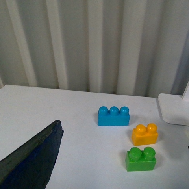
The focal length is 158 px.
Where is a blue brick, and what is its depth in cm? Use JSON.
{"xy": [113, 116], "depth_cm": 47.8}
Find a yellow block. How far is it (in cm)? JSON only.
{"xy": [144, 134], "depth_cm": 42.0}
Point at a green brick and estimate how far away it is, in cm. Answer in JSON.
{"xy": [141, 159], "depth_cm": 35.9}
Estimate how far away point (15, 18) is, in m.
0.55
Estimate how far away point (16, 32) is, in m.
0.58
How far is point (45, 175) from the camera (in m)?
0.08
